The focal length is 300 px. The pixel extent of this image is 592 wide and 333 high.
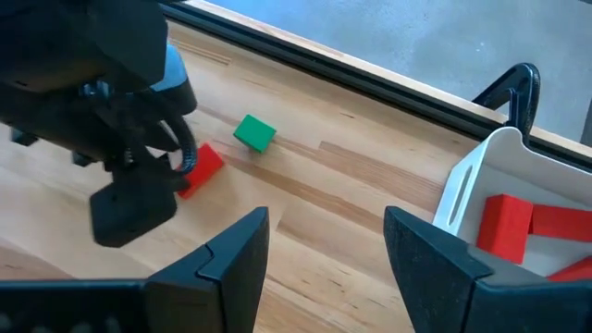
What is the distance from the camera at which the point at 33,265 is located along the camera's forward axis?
32.2 cm

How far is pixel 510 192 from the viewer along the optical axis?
0.323 meters

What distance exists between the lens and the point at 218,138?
13.89 inches

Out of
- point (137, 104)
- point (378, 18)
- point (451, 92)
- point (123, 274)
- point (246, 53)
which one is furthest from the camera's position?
point (378, 18)

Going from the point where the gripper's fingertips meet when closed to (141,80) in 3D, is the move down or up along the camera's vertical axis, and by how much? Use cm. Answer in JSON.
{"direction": "up", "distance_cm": 6.9}

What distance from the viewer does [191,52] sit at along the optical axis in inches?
15.07

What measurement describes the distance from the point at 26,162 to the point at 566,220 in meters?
0.601

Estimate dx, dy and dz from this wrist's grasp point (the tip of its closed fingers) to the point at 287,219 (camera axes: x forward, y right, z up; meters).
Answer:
(0.218, -0.026, -0.039)

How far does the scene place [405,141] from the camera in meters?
0.346

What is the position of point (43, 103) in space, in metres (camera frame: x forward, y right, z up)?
(0.186, -0.162, 0.040)

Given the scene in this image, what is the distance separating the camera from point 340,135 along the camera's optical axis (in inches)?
13.77

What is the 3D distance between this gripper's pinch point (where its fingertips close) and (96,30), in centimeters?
14.5

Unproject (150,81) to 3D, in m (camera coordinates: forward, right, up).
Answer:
(0.176, -0.089, 0.051)

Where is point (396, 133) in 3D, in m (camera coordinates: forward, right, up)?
(0.349, 0.111, 0.039)

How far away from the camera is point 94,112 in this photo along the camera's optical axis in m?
0.204

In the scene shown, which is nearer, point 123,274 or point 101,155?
point 101,155

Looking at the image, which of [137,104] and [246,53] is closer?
[137,104]

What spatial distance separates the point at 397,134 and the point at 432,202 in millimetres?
85

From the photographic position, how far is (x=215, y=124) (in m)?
0.357

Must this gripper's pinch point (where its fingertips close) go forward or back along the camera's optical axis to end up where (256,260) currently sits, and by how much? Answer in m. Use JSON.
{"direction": "back", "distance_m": 0.024}

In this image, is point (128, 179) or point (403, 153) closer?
point (128, 179)

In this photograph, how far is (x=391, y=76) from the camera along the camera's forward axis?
362mm

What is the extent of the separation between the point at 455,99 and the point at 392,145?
0.094 metres

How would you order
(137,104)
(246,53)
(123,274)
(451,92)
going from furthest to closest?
(451,92) > (246,53) > (123,274) > (137,104)

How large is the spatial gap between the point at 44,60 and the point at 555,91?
1.718 meters

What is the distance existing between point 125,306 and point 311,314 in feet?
0.980

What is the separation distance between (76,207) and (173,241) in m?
0.123
